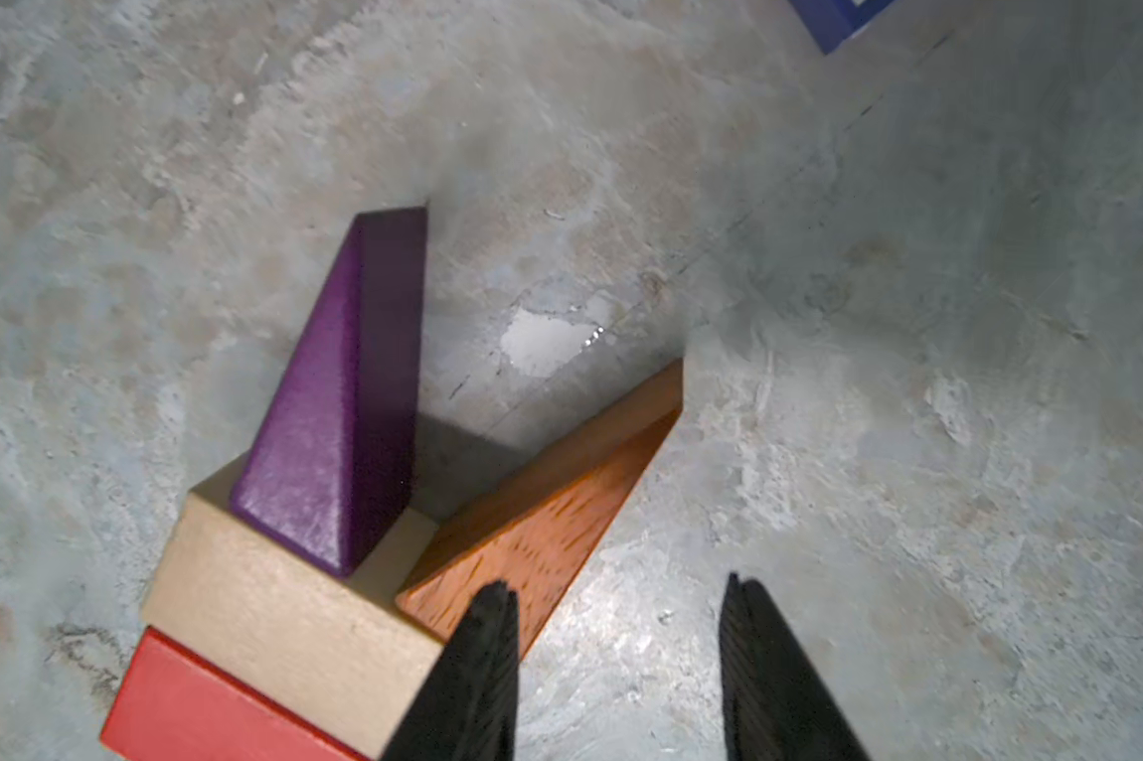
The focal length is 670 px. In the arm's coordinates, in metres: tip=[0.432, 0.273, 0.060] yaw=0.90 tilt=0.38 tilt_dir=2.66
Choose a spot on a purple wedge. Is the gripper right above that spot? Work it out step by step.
Purple wedge: at (341, 409)
Going straight down, the gripper lands at: (629, 514)
Gap right in the picture ≈ -0.052 m
Gap up in the picture ≈ 0.027 m
Picture right, in the arm's axes = (cos(yaw), sin(yaw)) = (cos(0.90), sin(0.90)) = (0.622, 0.783)
Picture up, in the arm's axes = (-sin(yaw), cos(yaw)) = (-0.783, 0.622)
Move = gap right × picture right + gap up × picture up = -0.052 × (0.622, 0.783) + 0.027 × (-0.783, 0.622) = (-0.053, -0.024) m
Goal = tip + move = (0.432, 0.273) + (-0.053, -0.024) = (0.379, 0.249) m
Distance to move = √((-0.053)² + (-0.024)²) = 0.058 m
Lined up (within 0.02 m)? 0.058 ≥ 0.02, so no
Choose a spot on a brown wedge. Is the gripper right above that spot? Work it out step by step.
Brown wedge: at (546, 504)
Going straight down, the gripper lands at: (629, 514)
Gap right in the picture ≈ -0.014 m
Gap up in the picture ≈ 0.011 m
Picture right, in the arm's axes = (cos(yaw), sin(yaw)) = (cos(0.90), sin(0.90)) = (0.622, 0.783)
Picture up, in the arm's axes = (-sin(yaw), cos(yaw)) = (-0.783, 0.622)
Move = gap right × picture right + gap up × picture up = -0.014 × (0.622, 0.783) + 0.011 × (-0.783, 0.622) = (-0.017, -0.004) m
Goal = tip + move = (0.432, 0.273) + (-0.017, -0.004) = (0.415, 0.269) m
Distance to move = √((-0.017)² + (-0.004)²) = 0.017 m
Lined up (within 0.02 m)? 0.017 < 0.02, so yes
